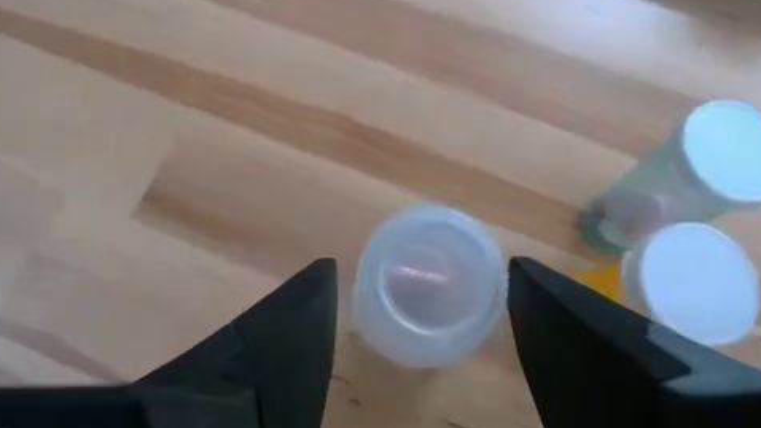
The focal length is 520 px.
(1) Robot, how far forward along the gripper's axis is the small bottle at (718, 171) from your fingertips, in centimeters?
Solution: 1.3 centimeters
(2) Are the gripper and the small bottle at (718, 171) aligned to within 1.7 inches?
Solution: no
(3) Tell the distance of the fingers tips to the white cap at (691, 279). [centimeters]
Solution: 5.4 centimeters
